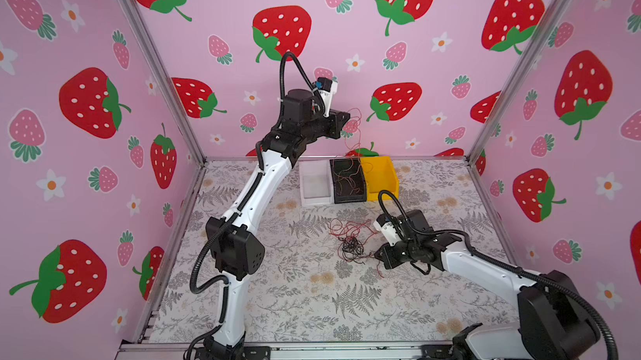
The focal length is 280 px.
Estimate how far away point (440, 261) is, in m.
0.624
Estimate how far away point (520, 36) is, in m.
0.888
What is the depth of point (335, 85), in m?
0.715
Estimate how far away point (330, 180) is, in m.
1.068
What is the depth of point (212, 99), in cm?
105.3
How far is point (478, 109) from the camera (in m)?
1.095
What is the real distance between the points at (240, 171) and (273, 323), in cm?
62.3
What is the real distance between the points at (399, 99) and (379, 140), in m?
0.203
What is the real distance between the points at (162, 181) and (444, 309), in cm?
99.8
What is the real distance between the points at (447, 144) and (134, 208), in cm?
118.8
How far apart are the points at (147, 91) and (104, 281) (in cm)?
57.5
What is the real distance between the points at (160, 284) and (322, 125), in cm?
74.4
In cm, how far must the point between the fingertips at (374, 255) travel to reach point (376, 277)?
8.3
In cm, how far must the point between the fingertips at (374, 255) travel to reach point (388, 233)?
10.5
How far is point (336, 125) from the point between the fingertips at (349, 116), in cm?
10.7
